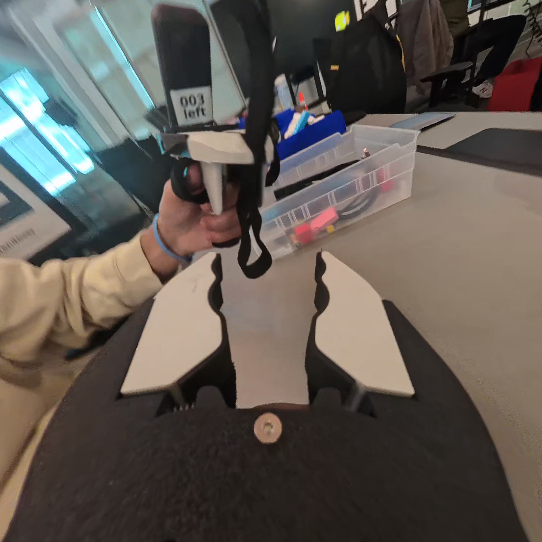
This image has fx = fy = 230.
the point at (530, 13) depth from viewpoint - 2.1 m
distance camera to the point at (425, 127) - 0.6 m
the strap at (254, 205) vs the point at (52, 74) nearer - the strap at (254, 205)
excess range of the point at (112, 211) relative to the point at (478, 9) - 2.6 m
